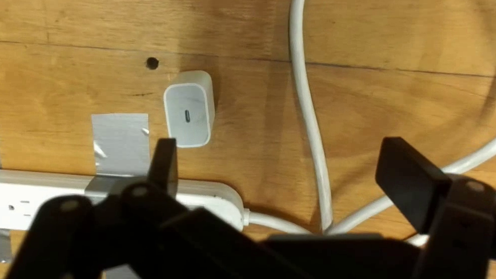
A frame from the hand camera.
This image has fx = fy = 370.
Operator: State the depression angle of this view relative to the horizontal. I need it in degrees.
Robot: 71
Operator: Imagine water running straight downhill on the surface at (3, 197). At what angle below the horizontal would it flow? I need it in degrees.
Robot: 3
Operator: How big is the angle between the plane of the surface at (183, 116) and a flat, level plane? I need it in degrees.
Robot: 1
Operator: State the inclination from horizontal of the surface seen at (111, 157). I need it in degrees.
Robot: 1
